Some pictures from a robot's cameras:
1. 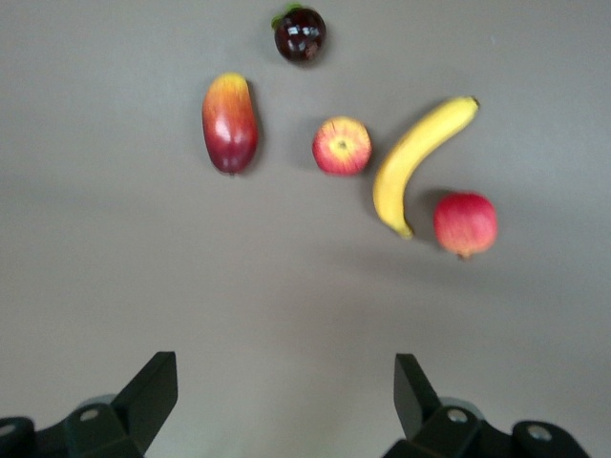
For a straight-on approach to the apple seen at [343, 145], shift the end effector 5 cm right and 14 cm up.
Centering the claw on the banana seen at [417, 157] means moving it 14 cm right and 13 cm up.
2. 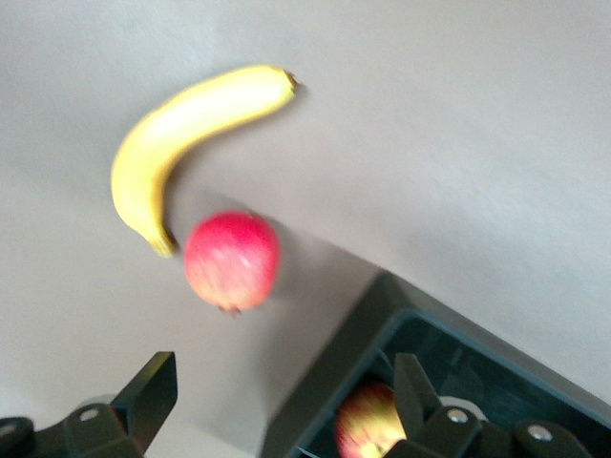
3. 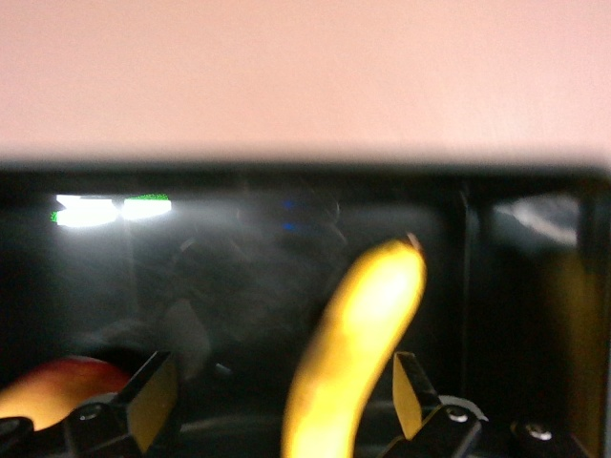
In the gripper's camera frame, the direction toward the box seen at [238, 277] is up.
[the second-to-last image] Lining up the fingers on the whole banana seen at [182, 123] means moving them 8 cm left and 13 cm up.
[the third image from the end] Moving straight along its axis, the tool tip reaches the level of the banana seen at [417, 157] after 30 cm.
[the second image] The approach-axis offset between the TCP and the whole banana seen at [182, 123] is 12 cm.
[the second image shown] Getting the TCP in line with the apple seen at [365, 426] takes 6 cm right and 12 cm down.
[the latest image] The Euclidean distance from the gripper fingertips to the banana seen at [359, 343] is 4 cm.
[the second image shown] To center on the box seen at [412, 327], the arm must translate right.
